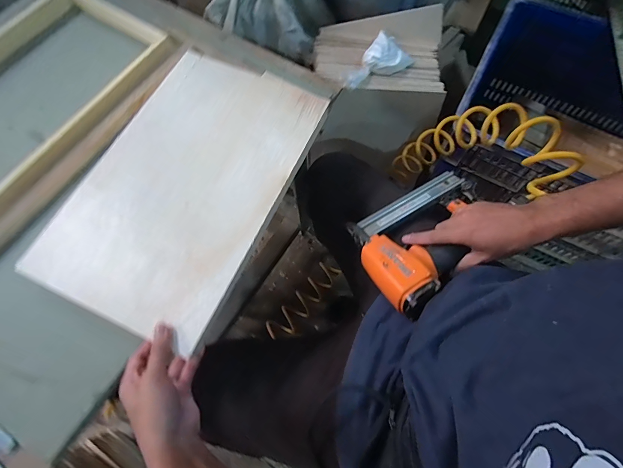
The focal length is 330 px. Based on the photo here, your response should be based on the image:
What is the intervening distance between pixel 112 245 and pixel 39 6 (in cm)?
49.9

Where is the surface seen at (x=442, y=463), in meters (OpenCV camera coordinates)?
(0.114, 0.199, 0.293)

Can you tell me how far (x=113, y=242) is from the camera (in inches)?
16.58

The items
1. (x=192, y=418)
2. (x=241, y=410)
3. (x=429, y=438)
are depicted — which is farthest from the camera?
(x=241, y=410)

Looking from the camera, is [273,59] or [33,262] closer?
[33,262]

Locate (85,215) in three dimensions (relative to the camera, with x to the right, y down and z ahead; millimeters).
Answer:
(-290, -24, 431)

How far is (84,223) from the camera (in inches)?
16.81

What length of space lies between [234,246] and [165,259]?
8.8 cm

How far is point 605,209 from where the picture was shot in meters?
0.353

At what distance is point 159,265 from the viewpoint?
41.5cm

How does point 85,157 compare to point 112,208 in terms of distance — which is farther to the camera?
point 85,157

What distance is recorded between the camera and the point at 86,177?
453 mm

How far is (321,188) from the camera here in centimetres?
65.0

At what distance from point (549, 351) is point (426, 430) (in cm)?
13.6

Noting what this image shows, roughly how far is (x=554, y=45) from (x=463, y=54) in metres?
0.265

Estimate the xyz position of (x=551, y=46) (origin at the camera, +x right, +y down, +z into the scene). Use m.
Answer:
(0.603, -0.471, 0.829)

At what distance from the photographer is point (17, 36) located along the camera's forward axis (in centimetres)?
57.7

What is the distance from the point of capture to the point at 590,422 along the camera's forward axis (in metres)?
0.196

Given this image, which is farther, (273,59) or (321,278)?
(321,278)

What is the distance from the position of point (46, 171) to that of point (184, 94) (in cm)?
21.8

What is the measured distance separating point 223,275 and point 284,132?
0.216 m

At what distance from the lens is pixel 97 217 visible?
430mm

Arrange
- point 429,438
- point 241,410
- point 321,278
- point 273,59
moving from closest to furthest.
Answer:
1. point 429,438
2. point 241,410
3. point 273,59
4. point 321,278
